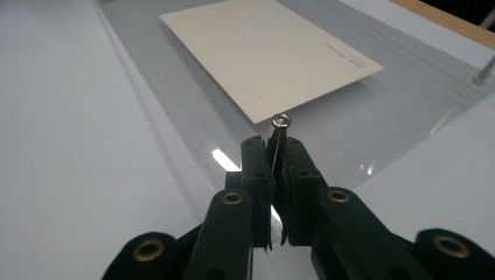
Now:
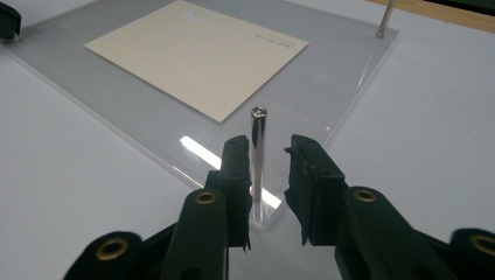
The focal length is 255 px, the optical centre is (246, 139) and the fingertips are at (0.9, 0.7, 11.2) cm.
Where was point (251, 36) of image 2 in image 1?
[322, 46]
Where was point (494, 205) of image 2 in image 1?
out of view
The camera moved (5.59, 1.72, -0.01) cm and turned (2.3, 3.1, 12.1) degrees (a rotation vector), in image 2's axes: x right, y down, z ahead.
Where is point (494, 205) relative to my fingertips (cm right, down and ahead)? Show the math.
Match in image 1: out of view, so can't triangulate
Depth ≈ 14.1 cm
Right of the camera = (x − centre x) × depth / focal length = (494 − 246) × 14.1 / 255 = 13.7 cm
Down from the camera = (y − centre y) × depth / focal length = (205 − 139) × 14.1 / 255 = 3.6 cm
Offset = (right, down, depth) − fingertips = (13.7, 3.6, 14.1) − (0.9, 0.7, 11.2) = (12.8, 2.9, 2.9) cm
Would closing now pinch that exact spot? no
